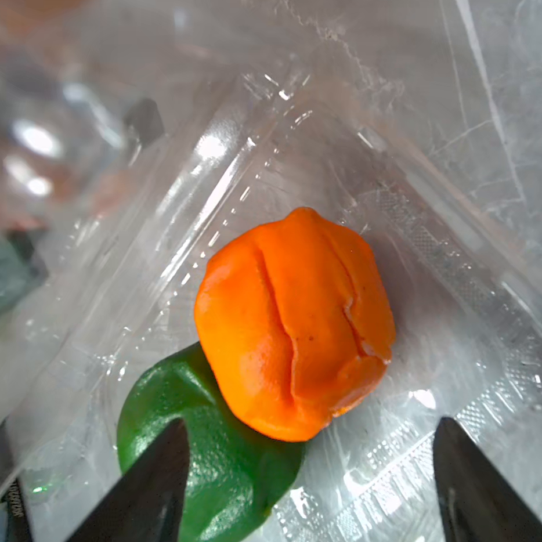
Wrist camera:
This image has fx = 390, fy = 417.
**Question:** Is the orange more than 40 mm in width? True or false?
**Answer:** True

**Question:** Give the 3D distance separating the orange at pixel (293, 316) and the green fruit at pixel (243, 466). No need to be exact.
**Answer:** Around 54 mm

